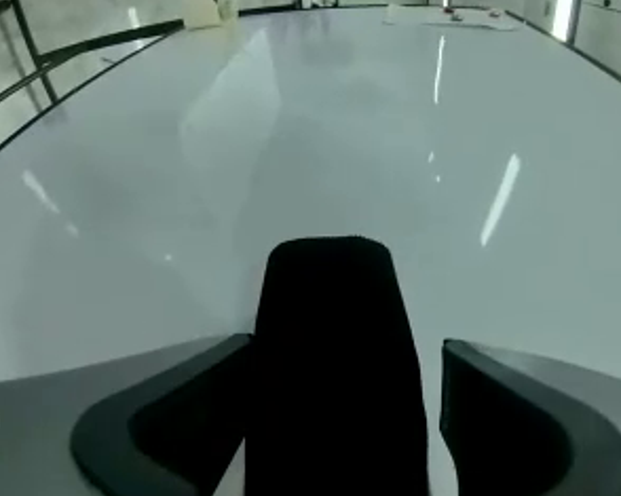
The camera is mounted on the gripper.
The picture puts the spot at (x=598, y=89) at a depth of 228 millimetres.
The whiteboard seen at (x=368, y=138) appears at a camera distance of 205 millimetres.
Measured from the camera, the black eraser seen at (x=336, y=402) is 102 millimetres away.
